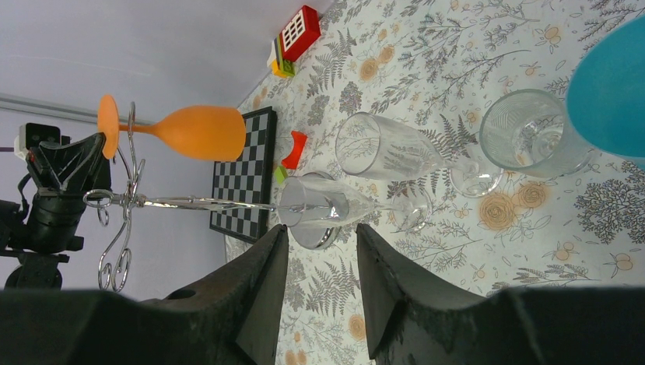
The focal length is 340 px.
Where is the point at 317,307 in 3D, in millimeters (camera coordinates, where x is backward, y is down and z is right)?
(-616, 231, -9)

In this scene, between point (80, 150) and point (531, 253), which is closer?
point (531, 253)

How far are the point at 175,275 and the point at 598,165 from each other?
0.94m

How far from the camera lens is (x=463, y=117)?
1.420 feet

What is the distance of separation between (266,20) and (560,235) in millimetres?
645

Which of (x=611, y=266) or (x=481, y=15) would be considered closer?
(x=611, y=266)

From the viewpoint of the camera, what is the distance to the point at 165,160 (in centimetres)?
100.7

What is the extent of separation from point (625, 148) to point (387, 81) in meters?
0.39

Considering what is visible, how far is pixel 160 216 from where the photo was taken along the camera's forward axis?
0.95m

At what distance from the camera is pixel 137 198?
17.12 inches

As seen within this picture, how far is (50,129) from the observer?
48.8cm

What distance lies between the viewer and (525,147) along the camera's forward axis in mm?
370

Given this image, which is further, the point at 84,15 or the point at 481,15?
the point at 84,15

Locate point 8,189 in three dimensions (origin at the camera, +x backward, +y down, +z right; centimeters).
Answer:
(-75.6, 1.6, -71.0)

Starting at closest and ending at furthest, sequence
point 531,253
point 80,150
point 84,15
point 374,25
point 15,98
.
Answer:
point 531,253 < point 80,150 < point 374,25 < point 84,15 < point 15,98

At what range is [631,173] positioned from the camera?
30.2 cm

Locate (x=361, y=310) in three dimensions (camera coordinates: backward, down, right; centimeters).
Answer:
(-53.6, 20.5, 6.2)

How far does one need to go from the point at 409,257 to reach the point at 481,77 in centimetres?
25.5

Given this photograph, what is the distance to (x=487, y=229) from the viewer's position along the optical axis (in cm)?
39.7

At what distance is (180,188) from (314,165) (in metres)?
0.54

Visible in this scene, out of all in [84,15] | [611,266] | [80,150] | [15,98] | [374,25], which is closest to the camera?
[611,266]

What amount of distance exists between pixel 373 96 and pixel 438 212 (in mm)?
224

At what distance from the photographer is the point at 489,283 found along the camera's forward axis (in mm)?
389
